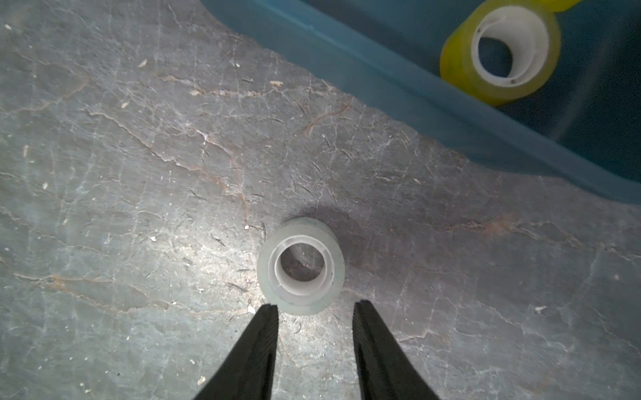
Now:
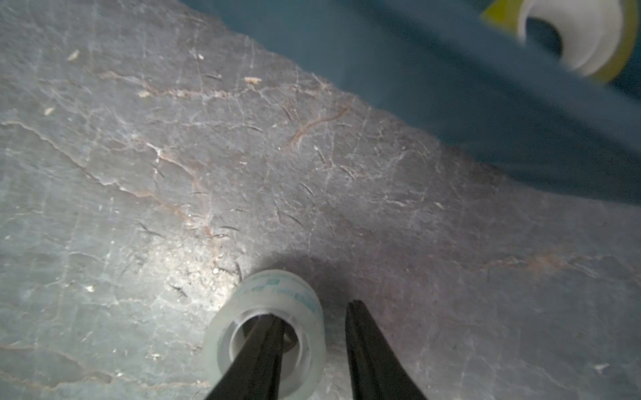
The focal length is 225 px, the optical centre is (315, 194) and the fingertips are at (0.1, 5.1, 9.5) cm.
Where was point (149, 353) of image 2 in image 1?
[196, 288]
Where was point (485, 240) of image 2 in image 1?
[452, 208]
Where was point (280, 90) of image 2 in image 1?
[297, 91]
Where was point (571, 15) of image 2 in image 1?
[515, 37]
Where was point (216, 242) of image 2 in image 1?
[247, 205]
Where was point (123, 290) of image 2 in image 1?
[177, 240]
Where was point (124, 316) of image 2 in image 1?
[178, 259]
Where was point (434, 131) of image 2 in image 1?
[412, 124]
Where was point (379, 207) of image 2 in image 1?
[370, 181]
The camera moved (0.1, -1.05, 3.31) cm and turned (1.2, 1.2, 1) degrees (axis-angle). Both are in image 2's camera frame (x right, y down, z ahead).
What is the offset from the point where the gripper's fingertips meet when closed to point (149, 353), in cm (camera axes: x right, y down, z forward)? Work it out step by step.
Same point in image 1: (196, 288)
Lens distortion: small
Without the rotation = (196, 288) rotated by (-1.2, -1.2, -1) degrees = (191, 297)
Parallax in y = 297 - 353 = -56 px
Pixels from centre = 297 - 194 = 103 px
Depth = (focal length * move down - pixels from centre * move ahead) / parallax = (225 * (-1.05) - 103 * 3.31) / (-56) = (-236.25 - 340.93) / (-56) = -577.18 / (-56) = 10.3 cm
Right of the camera ~ -7.6 cm
Down from the camera ~ 6.8 cm
Offset = (right, down, depth) - fingertips = (-7.6, 6.8, 10.3) - (0.1, 5.1, 9.5) = (-7.7, 1.7, 0.8) cm
Between the fingers? no
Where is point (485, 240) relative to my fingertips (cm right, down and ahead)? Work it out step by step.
Same point in image 1: (452, 208)
Lens distortion: small
Without the rotation = (452, 208) rotated by (-1.2, -1.2, -1) degrees = (446, 210)
Parallax in x = 446 - 485 = -39 px
Pixels from centre = 446 - 315 = 131 px
Depth = (focal length * move right - pixels from centre * move ahead) / parallax = (225 * 0.1 - 131 * 3.31) / (-39) = (22.5 - 433.61) / (-39) = -411.11 / (-39) = 10.5 cm
Right of the camera ~ 7.9 cm
Down from the camera ~ 2.0 cm
Offset = (right, down, depth) - fingertips = (7.9, 2.0, 10.5) - (0.1, 5.1, 9.5) = (7.8, -3.1, 1.0) cm
Between the fingers? no
